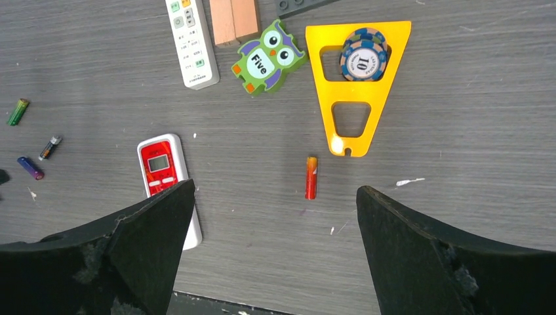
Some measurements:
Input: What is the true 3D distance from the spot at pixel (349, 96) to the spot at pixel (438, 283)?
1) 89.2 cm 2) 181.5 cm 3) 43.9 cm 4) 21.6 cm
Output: 4) 21.6 cm
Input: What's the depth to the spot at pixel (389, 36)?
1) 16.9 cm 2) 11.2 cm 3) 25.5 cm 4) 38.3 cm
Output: 3) 25.5 cm
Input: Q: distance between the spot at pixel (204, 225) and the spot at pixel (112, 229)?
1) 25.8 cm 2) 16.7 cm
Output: 1) 25.8 cm
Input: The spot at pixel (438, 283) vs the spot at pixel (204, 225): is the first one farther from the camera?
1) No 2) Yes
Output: 1) No
